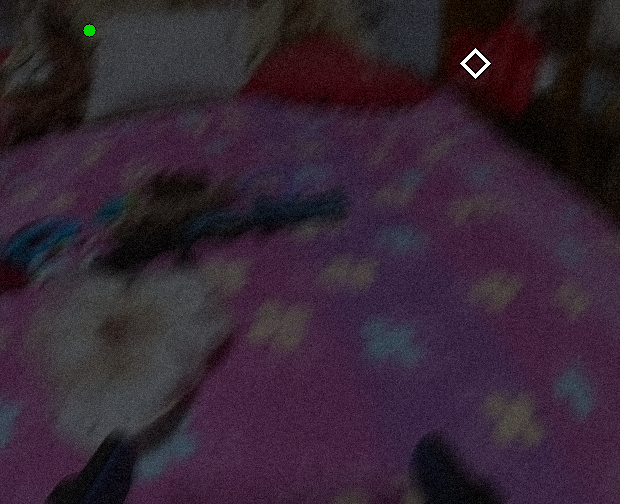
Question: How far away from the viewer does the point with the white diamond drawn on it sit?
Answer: 43.6 inches.

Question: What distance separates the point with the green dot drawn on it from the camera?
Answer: 33.5 inches.

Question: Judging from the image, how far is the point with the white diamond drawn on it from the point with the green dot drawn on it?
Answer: 45.7 inches.

